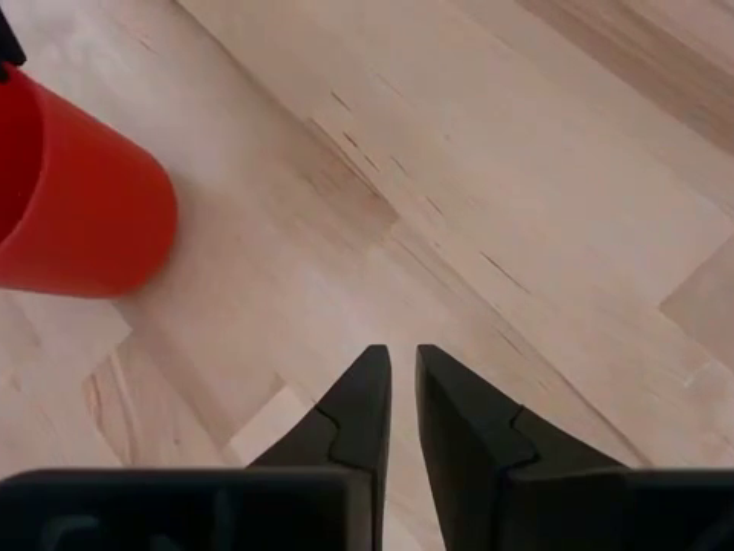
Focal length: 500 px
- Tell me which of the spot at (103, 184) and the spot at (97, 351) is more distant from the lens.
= spot at (97, 351)
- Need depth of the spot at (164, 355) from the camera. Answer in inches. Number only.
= 9.9
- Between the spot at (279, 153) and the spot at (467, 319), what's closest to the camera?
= spot at (467, 319)
